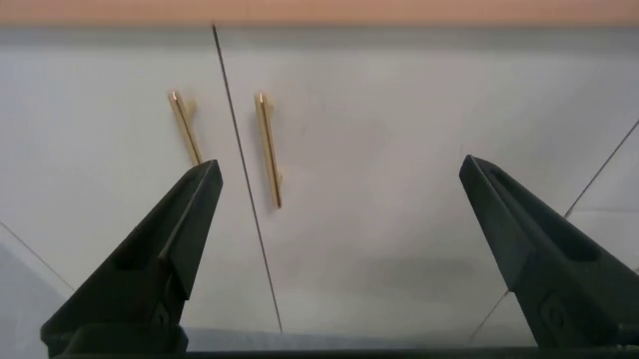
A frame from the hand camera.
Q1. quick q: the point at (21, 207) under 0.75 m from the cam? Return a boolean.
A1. True

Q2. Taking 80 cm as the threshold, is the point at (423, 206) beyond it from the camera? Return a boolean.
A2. False

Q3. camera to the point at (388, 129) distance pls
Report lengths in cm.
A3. 32.2 cm

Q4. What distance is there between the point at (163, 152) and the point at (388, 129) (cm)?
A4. 24.4 cm

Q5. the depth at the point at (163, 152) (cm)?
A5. 35.6 cm

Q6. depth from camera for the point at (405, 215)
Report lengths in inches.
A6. 16.5 in

